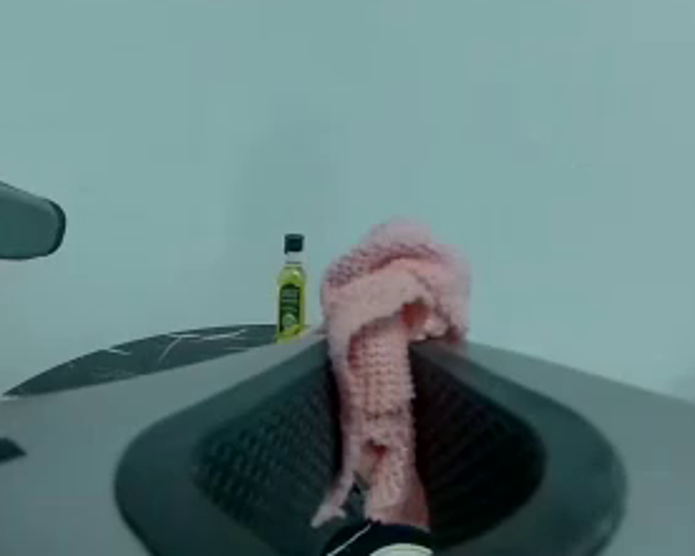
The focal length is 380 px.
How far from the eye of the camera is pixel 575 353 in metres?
0.867

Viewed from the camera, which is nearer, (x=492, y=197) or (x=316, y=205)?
(x=492, y=197)

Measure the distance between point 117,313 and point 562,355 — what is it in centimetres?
108.2

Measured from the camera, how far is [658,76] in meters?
0.604

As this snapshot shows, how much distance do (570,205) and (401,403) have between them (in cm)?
84.7

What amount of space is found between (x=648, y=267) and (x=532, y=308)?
0.290 metres

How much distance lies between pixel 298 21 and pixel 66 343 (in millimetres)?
978

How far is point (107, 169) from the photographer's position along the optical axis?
796 millimetres

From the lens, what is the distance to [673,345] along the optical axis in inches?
30.65

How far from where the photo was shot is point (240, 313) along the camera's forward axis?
1.180 m

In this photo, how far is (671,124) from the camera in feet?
2.064

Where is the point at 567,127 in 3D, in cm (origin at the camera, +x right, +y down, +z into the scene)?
(49.5, -31.3, 71.7)

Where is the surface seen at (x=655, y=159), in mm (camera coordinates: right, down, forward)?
(691, -220, 667)

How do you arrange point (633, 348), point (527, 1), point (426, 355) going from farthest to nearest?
1. point (633, 348)
2. point (527, 1)
3. point (426, 355)

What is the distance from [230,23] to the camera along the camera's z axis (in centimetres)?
93.6

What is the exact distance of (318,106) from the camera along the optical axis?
91.2cm

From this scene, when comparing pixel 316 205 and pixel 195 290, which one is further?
pixel 195 290

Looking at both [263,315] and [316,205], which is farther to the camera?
[263,315]

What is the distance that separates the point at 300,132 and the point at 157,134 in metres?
0.380

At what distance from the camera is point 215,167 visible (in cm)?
108.1

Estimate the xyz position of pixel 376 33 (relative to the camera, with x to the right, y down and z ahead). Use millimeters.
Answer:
(64, -594, 802)

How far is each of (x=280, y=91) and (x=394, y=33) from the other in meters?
0.348

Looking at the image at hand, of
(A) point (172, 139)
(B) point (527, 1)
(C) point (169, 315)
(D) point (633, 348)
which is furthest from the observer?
(C) point (169, 315)
